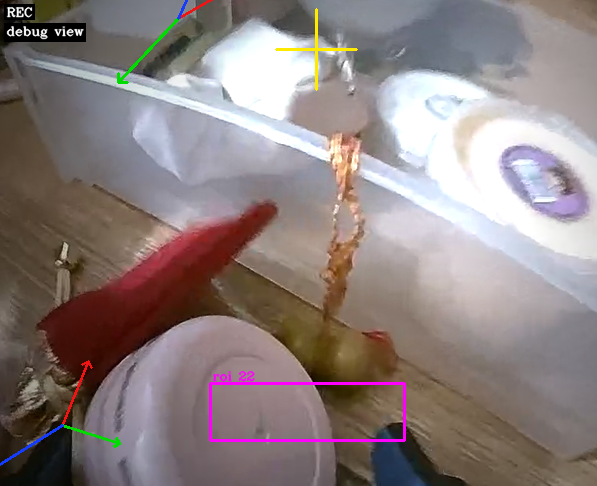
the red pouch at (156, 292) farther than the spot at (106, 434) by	3 cm.
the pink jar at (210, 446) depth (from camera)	9 cm.
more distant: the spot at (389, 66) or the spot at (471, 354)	The spot at (389, 66).
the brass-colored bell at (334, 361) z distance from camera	14 cm.
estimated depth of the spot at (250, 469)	9 cm.
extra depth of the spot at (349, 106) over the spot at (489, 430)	4 cm.
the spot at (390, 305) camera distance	14 cm.
